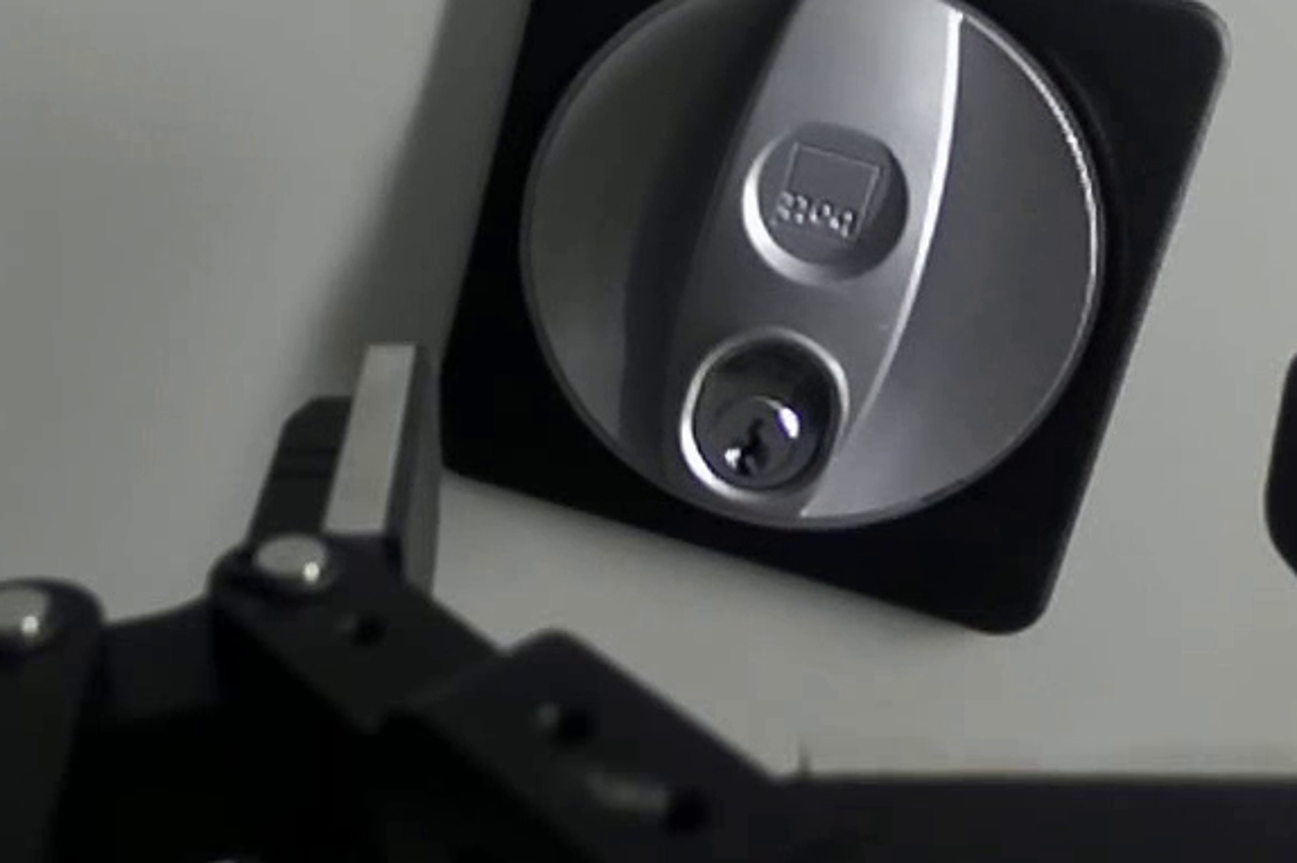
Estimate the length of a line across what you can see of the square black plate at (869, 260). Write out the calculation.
Actual size ≈ 8.6 cm
Edge pixels: (491, 166), (1136, 327)
Apparent size = √((1136 - 491)² + (327 - 166)²) = 665 px
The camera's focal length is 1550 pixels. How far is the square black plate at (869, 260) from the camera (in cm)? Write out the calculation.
Distance = focal length · actual size / apparent size = 1550 · 8.6 / 665 = 20.0 cm
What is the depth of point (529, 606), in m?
0.22
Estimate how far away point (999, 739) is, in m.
0.21
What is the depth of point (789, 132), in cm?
19.3
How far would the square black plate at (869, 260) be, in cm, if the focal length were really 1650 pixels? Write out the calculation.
Distance = focal length · actual size / apparent size = 1650 · 8.6 / 665 = 21.3 cm
